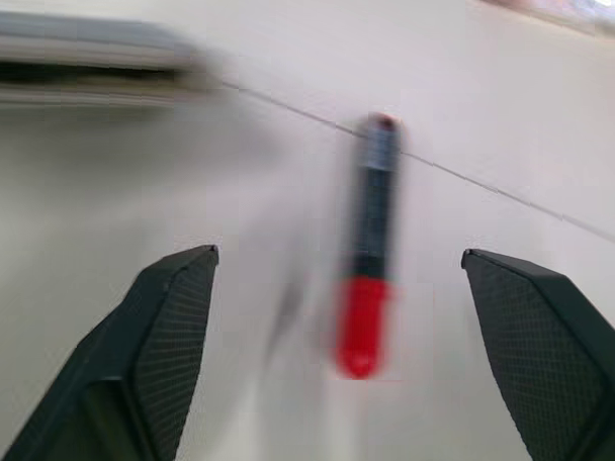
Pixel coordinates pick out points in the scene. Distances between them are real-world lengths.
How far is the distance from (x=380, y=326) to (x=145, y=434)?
11.0 centimetres

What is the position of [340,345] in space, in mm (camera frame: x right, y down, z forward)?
(13, 45, 155)

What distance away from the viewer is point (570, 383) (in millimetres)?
63

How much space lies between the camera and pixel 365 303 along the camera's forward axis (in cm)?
15.9

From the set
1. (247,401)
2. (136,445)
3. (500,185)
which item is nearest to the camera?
(136,445)

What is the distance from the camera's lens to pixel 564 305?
0.068 m

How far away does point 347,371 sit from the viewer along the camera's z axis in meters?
0.150

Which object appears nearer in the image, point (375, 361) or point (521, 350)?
point (521, 350)

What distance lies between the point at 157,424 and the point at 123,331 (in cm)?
1.6

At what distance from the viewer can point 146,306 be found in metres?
0.065

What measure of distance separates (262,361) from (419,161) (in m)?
0.146

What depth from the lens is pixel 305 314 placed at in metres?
0.169

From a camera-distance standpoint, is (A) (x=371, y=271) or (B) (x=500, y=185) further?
(B) (x=500, y=185)

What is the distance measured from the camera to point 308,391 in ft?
0.500

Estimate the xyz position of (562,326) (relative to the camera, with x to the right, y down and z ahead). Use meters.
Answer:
(0.041, 0.016, 0.065)

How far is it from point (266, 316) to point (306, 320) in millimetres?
17

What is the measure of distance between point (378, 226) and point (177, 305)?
124 millimetres

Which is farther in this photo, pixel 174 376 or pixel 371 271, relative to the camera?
pixel 371 271

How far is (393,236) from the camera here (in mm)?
199

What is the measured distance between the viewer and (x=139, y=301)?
66 mm

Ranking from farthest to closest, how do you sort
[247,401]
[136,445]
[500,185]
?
1. [500,185]
2. [247,401]
3. [136,445]

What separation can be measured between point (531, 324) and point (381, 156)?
0.147 meters

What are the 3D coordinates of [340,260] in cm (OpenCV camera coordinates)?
(1.5, 1.4, 18.6)
